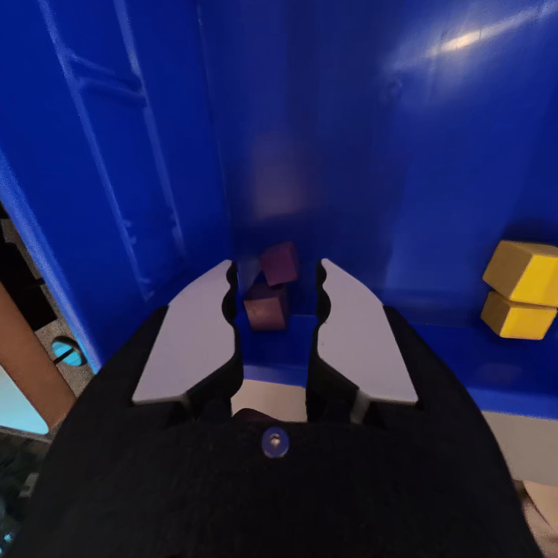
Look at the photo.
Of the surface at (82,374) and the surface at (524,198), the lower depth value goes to the surface at (524,198).
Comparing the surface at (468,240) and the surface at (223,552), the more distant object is the surface at (468,240).
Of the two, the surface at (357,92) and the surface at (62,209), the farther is the surface at (357,92).
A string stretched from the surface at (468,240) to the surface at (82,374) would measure 90.1 inches.
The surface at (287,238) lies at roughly 6.0 inches from the camera.
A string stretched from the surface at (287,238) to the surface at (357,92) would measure 3.2 inches.
